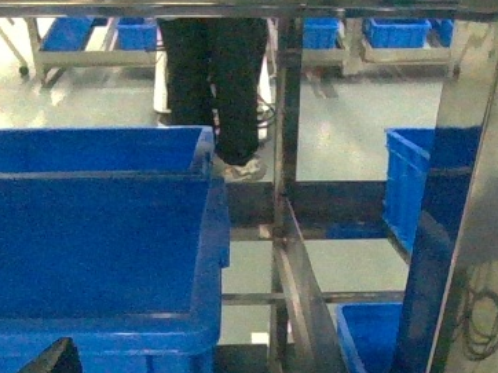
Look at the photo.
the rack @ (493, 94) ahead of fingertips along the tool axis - 0.09 m
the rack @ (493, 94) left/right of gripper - Right
